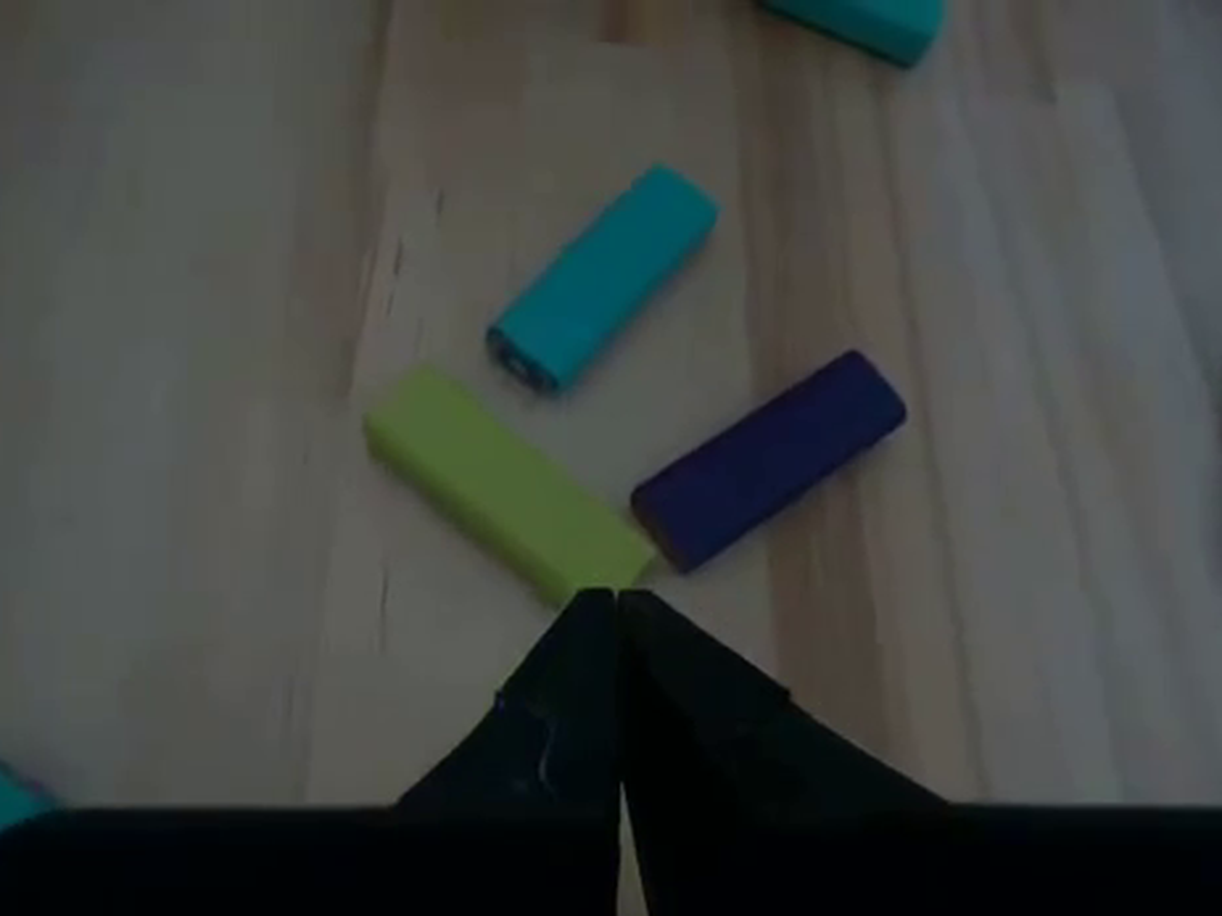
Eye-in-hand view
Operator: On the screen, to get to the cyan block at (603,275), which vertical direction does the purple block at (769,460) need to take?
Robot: up
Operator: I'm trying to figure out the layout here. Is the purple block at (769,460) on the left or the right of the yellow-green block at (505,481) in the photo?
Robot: right
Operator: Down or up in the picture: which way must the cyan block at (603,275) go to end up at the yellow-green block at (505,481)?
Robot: down
